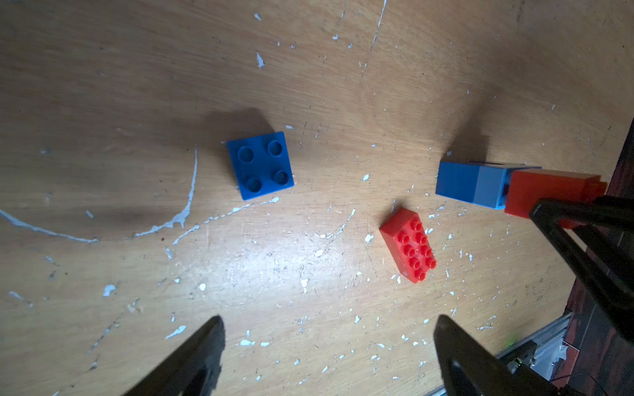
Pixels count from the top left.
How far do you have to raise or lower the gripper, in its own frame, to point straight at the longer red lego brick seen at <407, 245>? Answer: 0.038 m down
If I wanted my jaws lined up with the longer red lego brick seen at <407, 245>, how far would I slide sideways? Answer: 0.077 m right
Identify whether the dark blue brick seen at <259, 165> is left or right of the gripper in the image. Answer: left
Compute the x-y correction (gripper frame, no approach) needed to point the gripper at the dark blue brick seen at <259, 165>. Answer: 0.036 m left / 0.048 m up
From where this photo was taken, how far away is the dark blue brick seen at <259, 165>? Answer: 0.126 m
